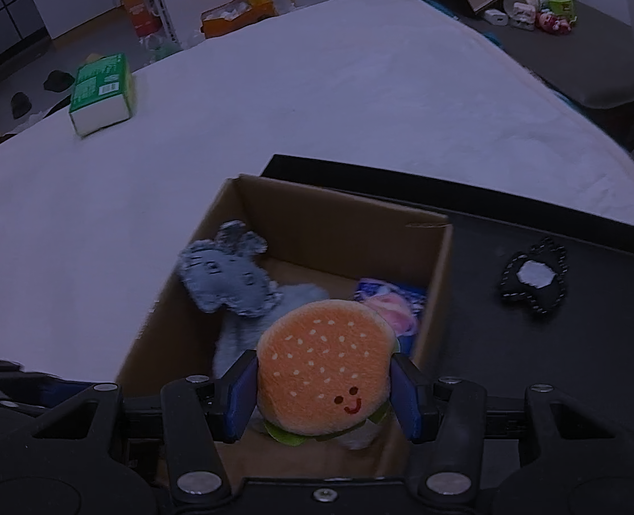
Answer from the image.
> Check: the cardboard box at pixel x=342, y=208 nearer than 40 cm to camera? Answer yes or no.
yes
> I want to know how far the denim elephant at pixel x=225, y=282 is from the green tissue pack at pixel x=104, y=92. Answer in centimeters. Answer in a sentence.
Measured in 3D, the distance from the denim elephant at pixel x=225, y=282 to the green tissue pack at pixel x=104, y=92 is 48.6 cm.
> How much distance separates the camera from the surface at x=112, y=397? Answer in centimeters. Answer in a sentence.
The surface at x=112, y=397 sits 8.2 cm from the camera.
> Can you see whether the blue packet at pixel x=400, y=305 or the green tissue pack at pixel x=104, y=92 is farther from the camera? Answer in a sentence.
Between the blue packet at pixel x=400, y=305 and the green tissue pack at pixel x=104, y=92, the object deeper in the scene is the green tissue pack.
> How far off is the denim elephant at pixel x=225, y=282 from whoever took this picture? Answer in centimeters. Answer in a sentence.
From the lens, the denim elephant at pixel x=225, y=282 is about 24.5 cm away.
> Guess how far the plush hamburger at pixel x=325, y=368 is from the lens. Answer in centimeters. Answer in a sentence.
The plush hamburger at pixel x=325, y=368 has a depth from the camera of 12.9 cm.
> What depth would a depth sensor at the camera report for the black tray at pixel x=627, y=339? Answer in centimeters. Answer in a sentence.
From the viewpoint of this photo, the black tray at pixel x=627, y=339 is 27.2 cm away.
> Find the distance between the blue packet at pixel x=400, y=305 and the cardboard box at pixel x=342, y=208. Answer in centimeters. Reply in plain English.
Straight-line distance, the blue packet at pixel x=400, y=305 to the cardboard box at pixel x=342, y=208: 7.9 cm.
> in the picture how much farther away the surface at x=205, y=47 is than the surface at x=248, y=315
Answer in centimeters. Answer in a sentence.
The camera's distance to the surface at x=205, y=47 is greater than its distance to the surface at x=248, y=315 by 41.4 cm.
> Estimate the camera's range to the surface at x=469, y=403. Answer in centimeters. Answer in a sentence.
The photo places the surface at x=469, y=403 at a depth of 8.2 cm.
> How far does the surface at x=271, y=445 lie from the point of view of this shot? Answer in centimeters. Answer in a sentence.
The surface at x=271, y=445 sits 26.8 cm from the camera.
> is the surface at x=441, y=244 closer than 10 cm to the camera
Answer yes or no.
no
